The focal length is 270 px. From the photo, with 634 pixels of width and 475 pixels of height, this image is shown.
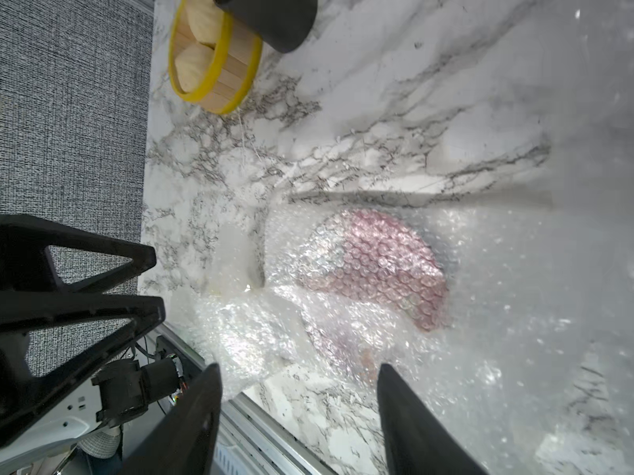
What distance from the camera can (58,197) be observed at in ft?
1.89

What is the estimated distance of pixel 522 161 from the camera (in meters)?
0.21

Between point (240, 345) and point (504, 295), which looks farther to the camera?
point (240, 345)

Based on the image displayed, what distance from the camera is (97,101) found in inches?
23.68

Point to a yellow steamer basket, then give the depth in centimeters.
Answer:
(214, 62), 34.4 centimeters

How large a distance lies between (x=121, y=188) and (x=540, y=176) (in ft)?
2.67

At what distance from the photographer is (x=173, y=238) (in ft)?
1.80

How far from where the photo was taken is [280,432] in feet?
1.17

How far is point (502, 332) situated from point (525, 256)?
2.24 inches

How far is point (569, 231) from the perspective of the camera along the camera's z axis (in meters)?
0.19

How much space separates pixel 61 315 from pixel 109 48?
0.77 m

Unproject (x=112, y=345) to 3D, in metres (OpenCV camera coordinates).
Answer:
(-0.102, 0.050, 0.127)

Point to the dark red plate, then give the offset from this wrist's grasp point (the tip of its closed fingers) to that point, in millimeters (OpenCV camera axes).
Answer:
[379, 263], offset (62, -27, 156)

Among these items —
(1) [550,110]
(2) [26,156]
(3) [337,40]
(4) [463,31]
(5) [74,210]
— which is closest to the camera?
(1) [550,110]

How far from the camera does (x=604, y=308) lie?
18.4cm

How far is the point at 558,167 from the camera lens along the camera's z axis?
0.648 feet

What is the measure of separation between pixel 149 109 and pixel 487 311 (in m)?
0.76

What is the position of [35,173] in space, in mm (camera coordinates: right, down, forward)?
(-617, -130, 540)
